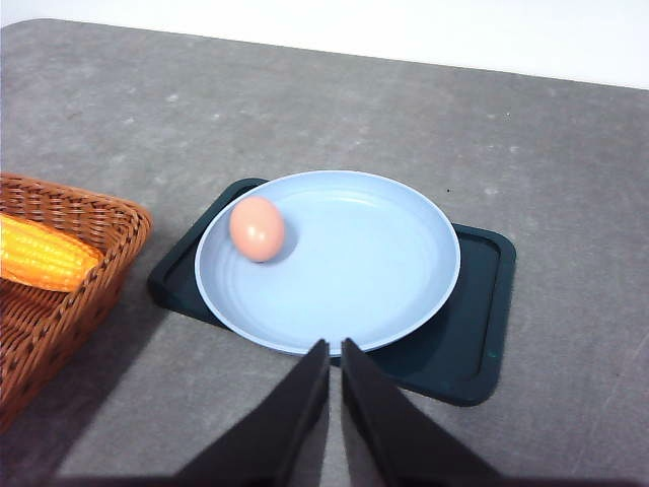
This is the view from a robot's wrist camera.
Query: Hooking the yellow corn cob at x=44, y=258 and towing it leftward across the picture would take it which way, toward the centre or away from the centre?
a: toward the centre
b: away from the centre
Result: b
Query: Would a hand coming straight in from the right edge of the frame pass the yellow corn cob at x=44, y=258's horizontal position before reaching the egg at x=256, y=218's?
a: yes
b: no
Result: b
